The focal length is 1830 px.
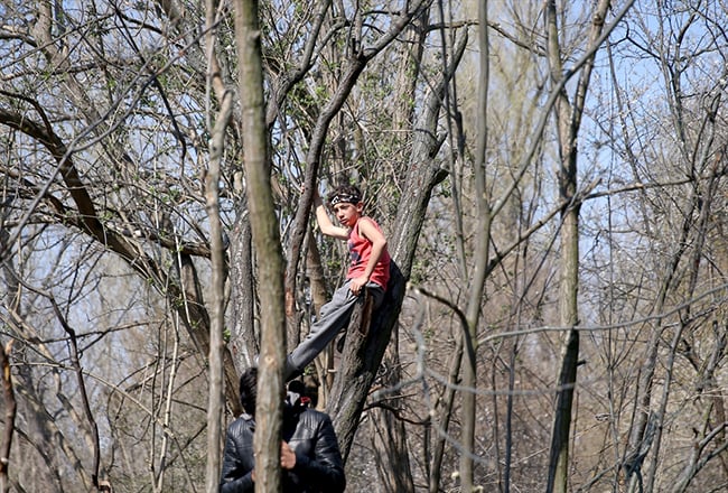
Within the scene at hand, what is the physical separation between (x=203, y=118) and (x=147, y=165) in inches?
44.6

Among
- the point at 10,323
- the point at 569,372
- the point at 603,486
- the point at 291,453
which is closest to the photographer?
the point at 291,453

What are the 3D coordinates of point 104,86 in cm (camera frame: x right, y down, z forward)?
(-245, -151, 1725)

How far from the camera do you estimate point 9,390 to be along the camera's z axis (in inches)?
284

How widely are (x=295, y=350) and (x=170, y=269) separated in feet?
19.5

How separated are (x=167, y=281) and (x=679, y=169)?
156 inches

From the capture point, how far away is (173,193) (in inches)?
655

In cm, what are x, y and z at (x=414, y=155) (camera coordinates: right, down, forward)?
(33, -58, 1169)

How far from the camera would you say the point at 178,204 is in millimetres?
17406

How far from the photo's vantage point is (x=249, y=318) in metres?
12.0

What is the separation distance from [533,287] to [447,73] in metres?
21.9

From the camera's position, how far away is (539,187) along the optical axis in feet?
32.4

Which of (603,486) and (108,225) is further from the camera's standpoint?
(603,486)

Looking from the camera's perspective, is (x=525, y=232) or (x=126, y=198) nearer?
(x=525, y=232)

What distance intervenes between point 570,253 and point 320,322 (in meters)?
1.56

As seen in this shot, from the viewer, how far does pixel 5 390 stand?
7168 millimetres

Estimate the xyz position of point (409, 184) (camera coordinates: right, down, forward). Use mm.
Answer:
(285, -391, 11500)

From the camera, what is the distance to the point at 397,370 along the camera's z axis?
69.2ft

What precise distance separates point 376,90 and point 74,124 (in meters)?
3.20

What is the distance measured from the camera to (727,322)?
14312mm

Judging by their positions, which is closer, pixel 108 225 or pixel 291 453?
pixel 291 453

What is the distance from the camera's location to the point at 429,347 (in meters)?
22.4

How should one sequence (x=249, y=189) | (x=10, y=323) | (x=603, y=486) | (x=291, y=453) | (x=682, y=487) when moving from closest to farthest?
(x=249, y=189) → (x=291, y=453) → (x=682, y=487) → (x=10, y=323) → (x=603, y=486)
